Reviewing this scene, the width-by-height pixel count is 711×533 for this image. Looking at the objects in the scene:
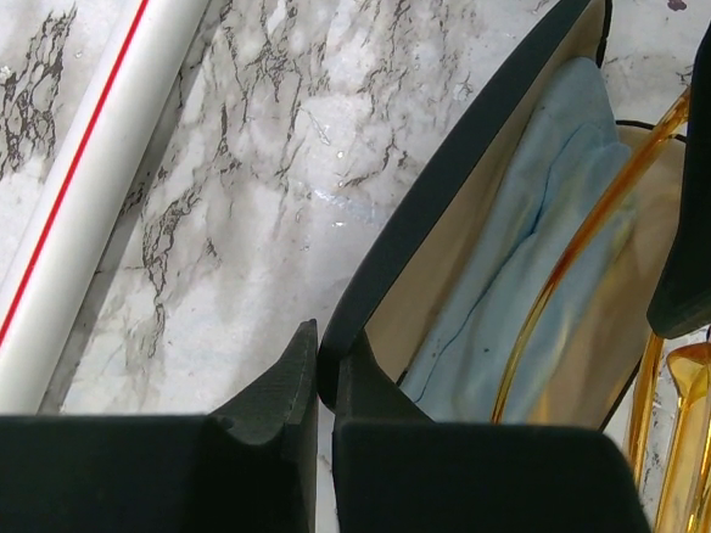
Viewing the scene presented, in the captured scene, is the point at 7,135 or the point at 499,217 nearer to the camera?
the point at 499,217

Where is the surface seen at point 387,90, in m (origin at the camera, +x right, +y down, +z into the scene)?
(0.013, -0.073, 0.199)

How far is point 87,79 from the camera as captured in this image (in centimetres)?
19.3

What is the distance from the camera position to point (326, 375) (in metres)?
0.115

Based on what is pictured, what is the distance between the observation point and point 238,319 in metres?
0.187

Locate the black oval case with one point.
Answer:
(448, 179)

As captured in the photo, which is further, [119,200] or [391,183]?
[391,183]

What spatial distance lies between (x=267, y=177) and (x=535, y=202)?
0.339ft

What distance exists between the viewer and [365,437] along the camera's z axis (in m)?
0.032

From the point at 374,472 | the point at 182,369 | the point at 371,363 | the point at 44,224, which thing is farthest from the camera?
the point at 182,369

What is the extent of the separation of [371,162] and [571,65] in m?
0.080

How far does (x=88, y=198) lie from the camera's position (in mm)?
163

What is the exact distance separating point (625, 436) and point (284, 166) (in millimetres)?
174

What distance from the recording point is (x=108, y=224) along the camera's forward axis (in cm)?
17.3

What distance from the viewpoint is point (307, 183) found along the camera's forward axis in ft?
0.635

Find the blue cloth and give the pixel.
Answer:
(546, 222)

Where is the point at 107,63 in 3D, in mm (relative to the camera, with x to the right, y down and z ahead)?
(-86, -70, 164)

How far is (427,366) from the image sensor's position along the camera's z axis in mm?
161
